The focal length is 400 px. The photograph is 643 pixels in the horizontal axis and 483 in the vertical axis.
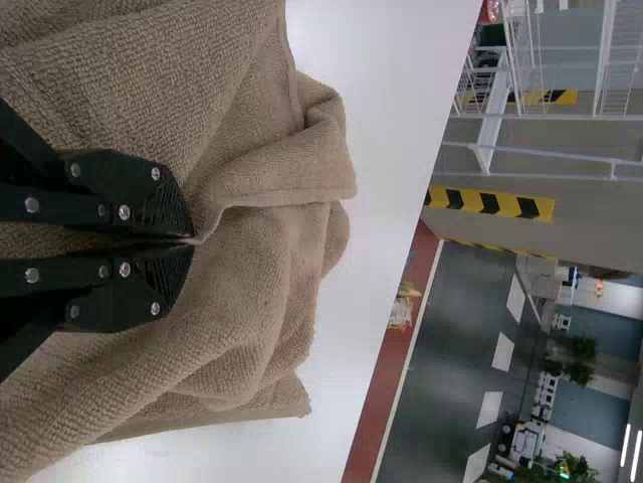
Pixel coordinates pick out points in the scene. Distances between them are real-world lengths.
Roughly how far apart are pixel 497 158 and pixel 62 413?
2301 millimetres

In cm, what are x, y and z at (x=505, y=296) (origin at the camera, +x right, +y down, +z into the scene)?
(267.3, 85.3, 586.7)

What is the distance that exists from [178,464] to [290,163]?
219 mm

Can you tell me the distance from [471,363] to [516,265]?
223.4 cm

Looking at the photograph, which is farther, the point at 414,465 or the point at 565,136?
the point at 414,465

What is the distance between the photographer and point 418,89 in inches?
18.86

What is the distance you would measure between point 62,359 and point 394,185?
0.375 metres

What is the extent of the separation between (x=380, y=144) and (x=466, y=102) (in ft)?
7.024

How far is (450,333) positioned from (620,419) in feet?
36.361

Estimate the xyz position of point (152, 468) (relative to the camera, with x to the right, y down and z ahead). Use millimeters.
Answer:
(-112, 149, 254)

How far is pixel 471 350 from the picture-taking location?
464.1 centimetres

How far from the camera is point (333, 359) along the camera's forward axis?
416 millimetres

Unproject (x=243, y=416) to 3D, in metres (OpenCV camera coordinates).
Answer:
(-0.055, 0.119, 0.264)

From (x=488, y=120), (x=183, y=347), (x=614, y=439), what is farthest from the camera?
(x=614, y=439)

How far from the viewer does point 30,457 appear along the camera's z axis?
14.7 centimetres

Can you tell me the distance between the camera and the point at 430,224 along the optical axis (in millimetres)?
2690

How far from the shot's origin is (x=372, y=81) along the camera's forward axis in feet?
1.296

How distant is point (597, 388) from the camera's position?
11605 mm

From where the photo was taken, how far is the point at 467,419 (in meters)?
5.144

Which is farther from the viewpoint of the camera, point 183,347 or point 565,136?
point 565,136

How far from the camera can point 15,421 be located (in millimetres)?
149

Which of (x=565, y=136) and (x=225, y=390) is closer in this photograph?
(x=225, y=390)

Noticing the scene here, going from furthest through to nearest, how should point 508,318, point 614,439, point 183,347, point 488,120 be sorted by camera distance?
point 614,439
point 508,318
point 488,120
point 183,347
